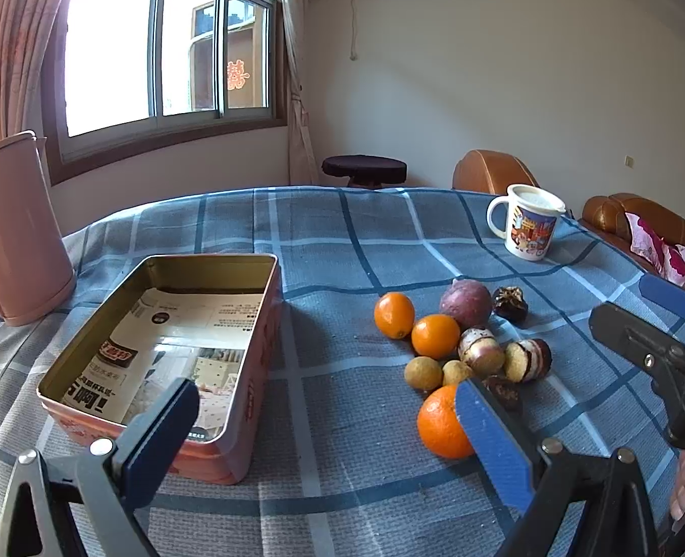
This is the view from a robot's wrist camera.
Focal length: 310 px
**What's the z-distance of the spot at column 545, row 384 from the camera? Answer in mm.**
208 mm

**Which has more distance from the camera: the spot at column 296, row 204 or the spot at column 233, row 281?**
the spot at column 296, row 204

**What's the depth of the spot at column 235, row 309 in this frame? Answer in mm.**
284 mm

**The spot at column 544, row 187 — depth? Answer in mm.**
2125 mm

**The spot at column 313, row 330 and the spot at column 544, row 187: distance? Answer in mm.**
2680 mm

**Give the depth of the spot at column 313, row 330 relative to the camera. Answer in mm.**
264 mm

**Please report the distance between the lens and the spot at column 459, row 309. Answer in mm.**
244 mm

